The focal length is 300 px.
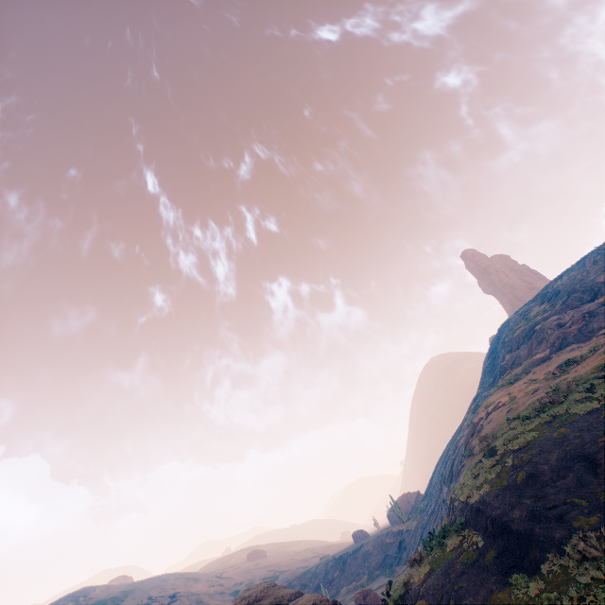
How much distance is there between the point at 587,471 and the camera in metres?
11.5

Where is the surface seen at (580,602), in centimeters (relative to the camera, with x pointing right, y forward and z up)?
(718, 780, -774)

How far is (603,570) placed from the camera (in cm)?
817

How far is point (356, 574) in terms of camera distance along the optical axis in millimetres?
48406

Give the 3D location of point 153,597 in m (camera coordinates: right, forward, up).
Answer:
(-28.96, 58.84, -57.46)

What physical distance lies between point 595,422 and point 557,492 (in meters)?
4.30

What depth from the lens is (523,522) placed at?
11.2 meters

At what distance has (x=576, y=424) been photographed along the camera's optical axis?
545 inches

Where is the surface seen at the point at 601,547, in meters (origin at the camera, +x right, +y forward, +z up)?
(8.49, 8.59, -6.96)

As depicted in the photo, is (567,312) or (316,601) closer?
(316,601)

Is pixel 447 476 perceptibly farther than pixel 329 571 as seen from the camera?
No

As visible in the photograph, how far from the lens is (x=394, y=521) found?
62906mm

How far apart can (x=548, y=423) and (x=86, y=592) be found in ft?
322

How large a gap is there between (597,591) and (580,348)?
28.5 m

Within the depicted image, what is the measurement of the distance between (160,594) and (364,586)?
4458 cm

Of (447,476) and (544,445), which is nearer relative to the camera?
(544,445)

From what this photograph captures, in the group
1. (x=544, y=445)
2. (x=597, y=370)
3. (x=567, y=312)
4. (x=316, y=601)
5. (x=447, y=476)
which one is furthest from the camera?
(x=567, y=312)

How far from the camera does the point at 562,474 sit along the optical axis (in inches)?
468

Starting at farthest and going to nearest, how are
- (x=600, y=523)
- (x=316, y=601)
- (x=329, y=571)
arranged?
(x=329, y=571)
(x=316, y=601)
(x=600, y=523)

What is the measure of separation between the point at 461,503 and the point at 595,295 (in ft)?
125

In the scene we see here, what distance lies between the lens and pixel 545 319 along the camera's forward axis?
39.9 m

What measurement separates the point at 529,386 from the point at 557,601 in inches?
860

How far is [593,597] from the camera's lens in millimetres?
7684
